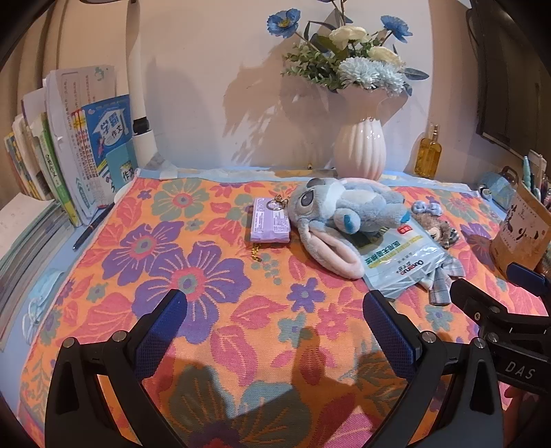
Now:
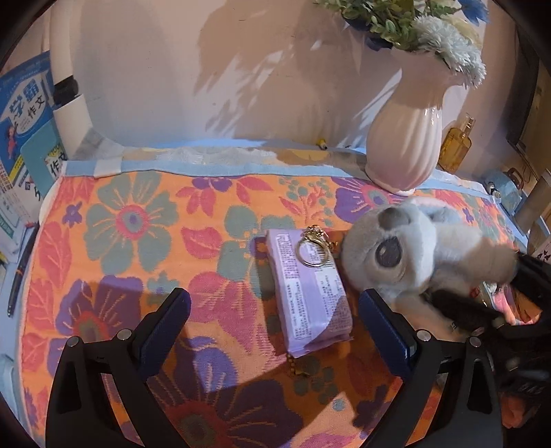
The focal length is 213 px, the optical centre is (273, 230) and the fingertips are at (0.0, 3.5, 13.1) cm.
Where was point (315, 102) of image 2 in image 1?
[302, 138]
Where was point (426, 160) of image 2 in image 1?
[369, 159]
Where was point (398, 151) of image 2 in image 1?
[347, 157]
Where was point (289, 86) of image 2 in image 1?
[283, 129]
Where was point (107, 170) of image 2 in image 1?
[168, 176]
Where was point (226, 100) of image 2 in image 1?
[243, 140]
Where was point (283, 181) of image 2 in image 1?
[273, 183]
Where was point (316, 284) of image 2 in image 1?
[272, 214]
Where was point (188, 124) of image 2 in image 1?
[220, 156]
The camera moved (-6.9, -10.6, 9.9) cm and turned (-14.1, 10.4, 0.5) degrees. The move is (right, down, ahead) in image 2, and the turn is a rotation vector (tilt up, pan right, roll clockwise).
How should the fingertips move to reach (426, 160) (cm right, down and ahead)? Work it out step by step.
Same point in image 1: (369, 159)
Lens distortion: too large to triangulate
Depth by eye ≈ 17.4 cm
Right of the camera ≈ 16.4 cm
Down from the camera ≈ -7.5 cm
From the fingertips = (right, down, depth) − fingertips = (16.4, -7.5, 17.4) − (0.0, 3.5, 13.1) = (16.4, -11.0, 4.3) cm
If I closed now, would that point be between the fingertips? no
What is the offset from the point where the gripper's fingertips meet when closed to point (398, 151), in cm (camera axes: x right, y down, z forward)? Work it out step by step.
Same point in image 1: (347, 157)
Lens distortion: too large to triangulate
Depth by eye ≈ 18.1 cm
Right of the camera ≈ 13.0 cm
Down from the camera ≈ -8.1 cm
From the fingertips = (right, down, depth) − fingertips = (13.0, -8.1, 18.1) − (0.0, 3.5, 13.1) = (13.0, -11.6, 5.0) cm
If I closed now, would that point be between the fingertips? no
